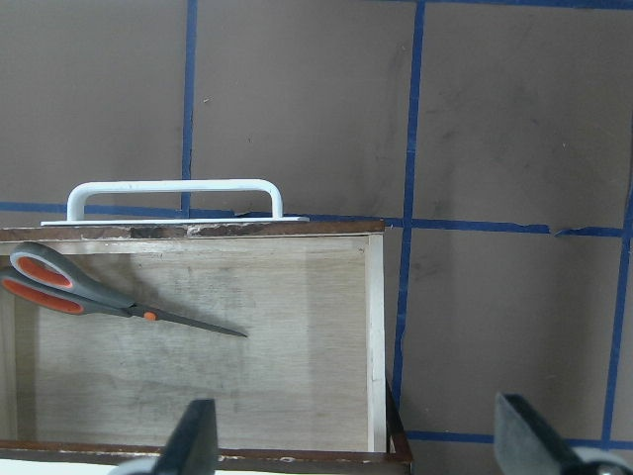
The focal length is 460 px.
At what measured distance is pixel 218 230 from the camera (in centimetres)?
31.7

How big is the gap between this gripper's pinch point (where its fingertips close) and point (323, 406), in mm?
234

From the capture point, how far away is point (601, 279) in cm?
49.0

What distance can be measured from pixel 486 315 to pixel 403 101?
0.245 meters

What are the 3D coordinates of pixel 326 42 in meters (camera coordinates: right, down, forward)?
(0.010, -0.207, 0.480)

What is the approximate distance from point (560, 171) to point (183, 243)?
1.278 ft

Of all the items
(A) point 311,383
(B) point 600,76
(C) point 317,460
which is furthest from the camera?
(B) point 600,76

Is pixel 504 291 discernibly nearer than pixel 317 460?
No

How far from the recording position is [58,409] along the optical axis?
0.385 meters

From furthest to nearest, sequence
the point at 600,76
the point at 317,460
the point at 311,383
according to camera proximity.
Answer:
the point at 600,76
the point at 311,383
the point at 317,460

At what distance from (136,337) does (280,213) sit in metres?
0.163

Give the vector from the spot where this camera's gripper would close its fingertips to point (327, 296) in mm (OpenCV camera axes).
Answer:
(-4, -11, 219)

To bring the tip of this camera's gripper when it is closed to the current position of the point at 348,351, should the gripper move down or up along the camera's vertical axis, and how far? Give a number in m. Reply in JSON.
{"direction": "down", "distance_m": 0.035}

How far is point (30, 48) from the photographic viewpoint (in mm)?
490

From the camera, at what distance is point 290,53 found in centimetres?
48.2

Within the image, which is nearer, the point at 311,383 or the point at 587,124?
the point at 311,383

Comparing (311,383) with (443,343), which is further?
(443,343)

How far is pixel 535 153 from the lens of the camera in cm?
48.2

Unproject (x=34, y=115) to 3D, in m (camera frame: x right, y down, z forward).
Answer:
(-0.307, -0.135, 0.495)

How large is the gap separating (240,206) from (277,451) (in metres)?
0.265

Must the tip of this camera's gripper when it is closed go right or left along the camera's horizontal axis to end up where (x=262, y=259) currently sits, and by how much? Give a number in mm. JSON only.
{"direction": "left", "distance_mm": 58}

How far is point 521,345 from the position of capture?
49.8 cm

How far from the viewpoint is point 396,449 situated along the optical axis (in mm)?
314

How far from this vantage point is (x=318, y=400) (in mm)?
380

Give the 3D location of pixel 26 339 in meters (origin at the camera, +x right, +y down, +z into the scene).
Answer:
(-0.246, 0.085, 0.385)

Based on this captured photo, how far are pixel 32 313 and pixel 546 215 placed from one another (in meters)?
0.501

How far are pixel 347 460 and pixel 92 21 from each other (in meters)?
0.493
